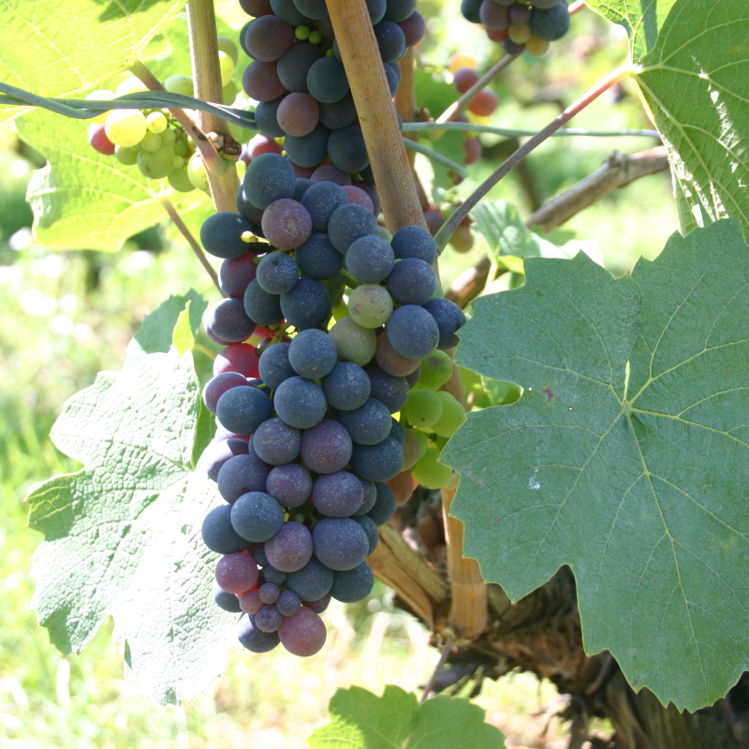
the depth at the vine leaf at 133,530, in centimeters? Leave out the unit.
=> 39.7
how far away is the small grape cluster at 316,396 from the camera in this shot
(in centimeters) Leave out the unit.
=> 29.9
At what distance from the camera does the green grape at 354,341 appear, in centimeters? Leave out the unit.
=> 30.8
